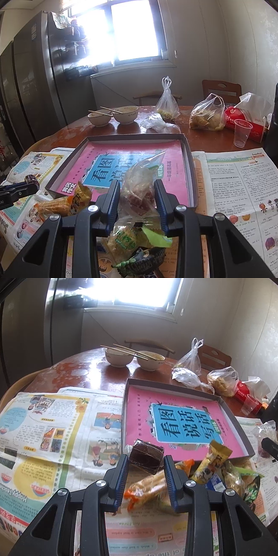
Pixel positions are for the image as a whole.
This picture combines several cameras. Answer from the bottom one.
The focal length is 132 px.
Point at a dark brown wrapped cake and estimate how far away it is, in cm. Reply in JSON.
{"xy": [147, 457], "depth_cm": 12.3}
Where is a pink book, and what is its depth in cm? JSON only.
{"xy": [178, 415], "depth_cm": 30.8}
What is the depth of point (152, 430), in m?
0.26
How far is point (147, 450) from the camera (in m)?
0.12
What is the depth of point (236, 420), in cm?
31.1
